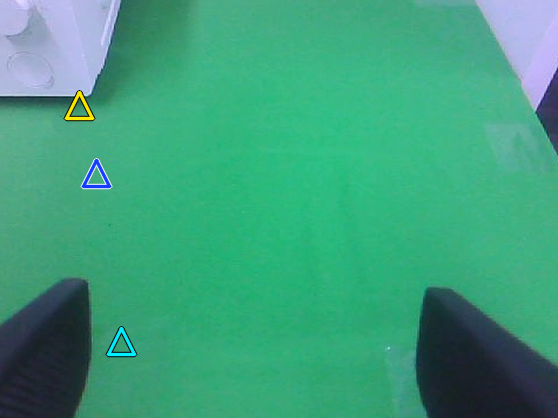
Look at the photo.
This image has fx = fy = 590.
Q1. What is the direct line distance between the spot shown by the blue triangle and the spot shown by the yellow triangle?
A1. 8.8 cm.

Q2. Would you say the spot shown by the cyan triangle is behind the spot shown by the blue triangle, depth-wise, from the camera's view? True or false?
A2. False.

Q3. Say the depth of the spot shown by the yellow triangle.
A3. 51.6 cm.

